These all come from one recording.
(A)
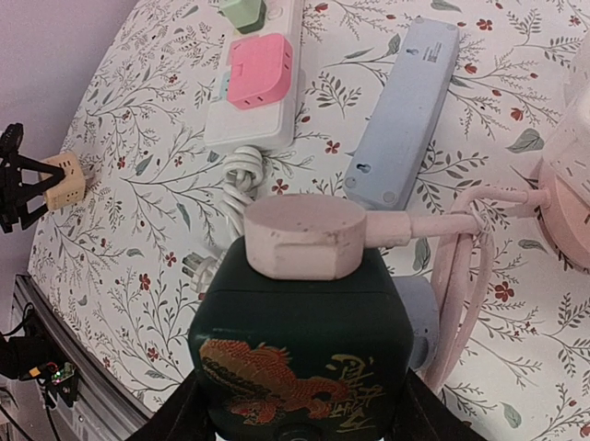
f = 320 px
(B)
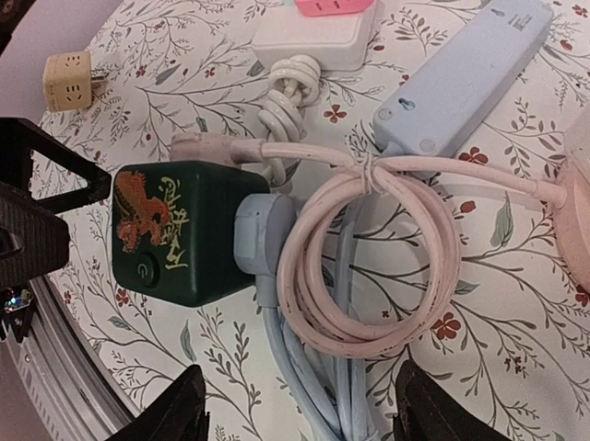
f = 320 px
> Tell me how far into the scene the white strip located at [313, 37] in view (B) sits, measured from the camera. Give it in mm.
Approx. 183 millimeters.
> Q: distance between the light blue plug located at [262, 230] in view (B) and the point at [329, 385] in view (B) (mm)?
Approx. 97 millimeters.
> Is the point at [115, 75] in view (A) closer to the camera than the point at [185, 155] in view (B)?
No.
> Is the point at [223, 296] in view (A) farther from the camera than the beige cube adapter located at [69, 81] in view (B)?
No.
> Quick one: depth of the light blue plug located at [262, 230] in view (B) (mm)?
Approx. 121 millimeters.
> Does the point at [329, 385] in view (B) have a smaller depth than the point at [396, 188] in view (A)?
Yes.
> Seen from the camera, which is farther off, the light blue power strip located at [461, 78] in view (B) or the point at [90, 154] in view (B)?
The point at [90, 154] in view (B).
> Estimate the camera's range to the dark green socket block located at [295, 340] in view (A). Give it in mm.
Approx. 66 millimeters.
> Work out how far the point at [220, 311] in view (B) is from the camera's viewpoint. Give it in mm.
Approx. 192 millimeters.
